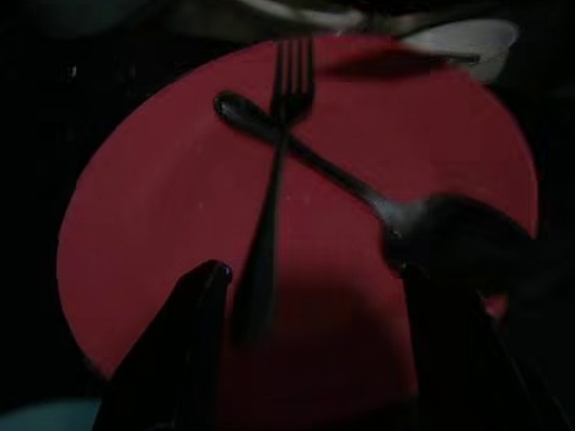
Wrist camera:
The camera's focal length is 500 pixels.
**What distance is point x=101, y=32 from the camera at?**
About 39.2 cm.

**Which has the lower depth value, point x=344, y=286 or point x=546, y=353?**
Point x=546, y=353.

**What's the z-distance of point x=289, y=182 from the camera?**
About 23.8 cm.

